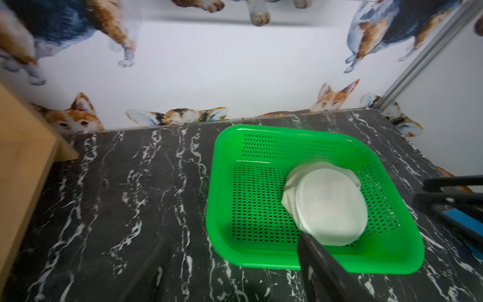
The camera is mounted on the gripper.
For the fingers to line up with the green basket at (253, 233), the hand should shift 3.7cm to the right.
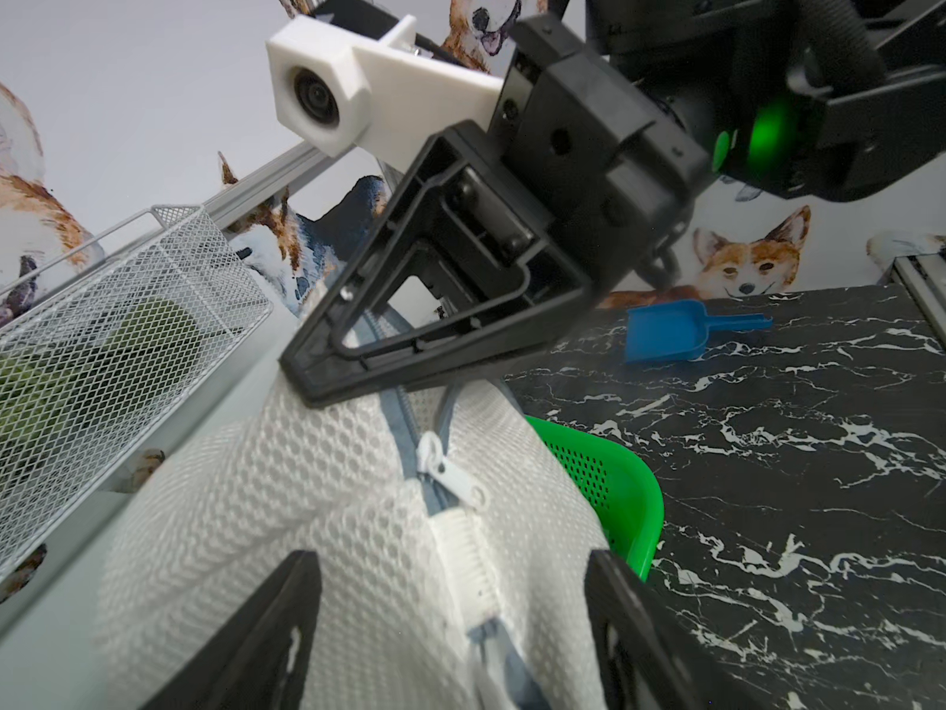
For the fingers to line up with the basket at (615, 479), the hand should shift 16.8cm to the right.
